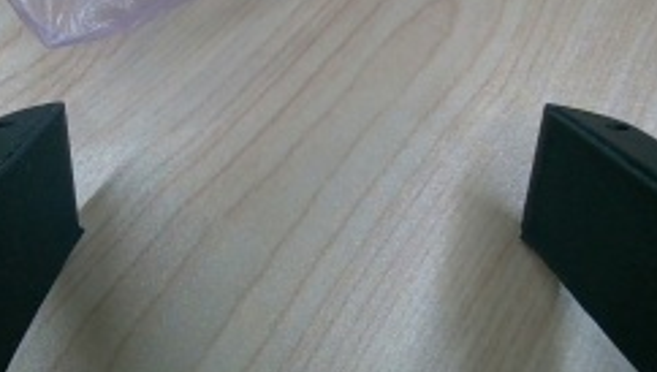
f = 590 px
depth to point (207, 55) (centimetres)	11.3
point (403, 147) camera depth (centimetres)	11.1
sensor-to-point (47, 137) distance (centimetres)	7.7
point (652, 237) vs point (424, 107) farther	point (424, 107)
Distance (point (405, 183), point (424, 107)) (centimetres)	1.6
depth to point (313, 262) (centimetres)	10.1
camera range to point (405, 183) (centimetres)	10.8
